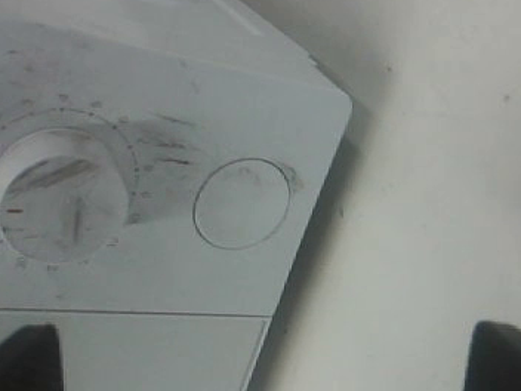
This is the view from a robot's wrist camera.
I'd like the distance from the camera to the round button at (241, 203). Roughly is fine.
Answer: about 25cm
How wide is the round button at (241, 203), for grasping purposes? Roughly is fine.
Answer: about 3cm
